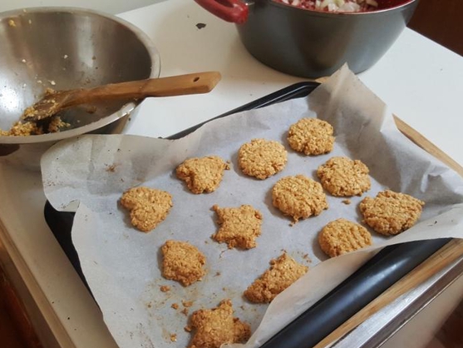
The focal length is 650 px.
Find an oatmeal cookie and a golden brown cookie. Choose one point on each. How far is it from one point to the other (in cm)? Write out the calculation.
Oatmeal cookie: at (391, 211), depth ~ 74.4 cm
Golden brown cookie: at (215, 330), depth ~ 63.4 cm
Gap in the image plane ~ 22.2 cm
Depth gap = 74.4 - 63.4 = 11.0 cm
Total distance = sqrt(gap in the image plane**2 + depth gap**2) = sqrt(22.2**2 + 11.0**2) = 24.8 cm
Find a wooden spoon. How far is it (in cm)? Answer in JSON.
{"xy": [122, 93], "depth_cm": 74.6}
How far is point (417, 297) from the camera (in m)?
0.684
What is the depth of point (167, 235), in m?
0.725
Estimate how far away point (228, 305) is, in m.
0.665
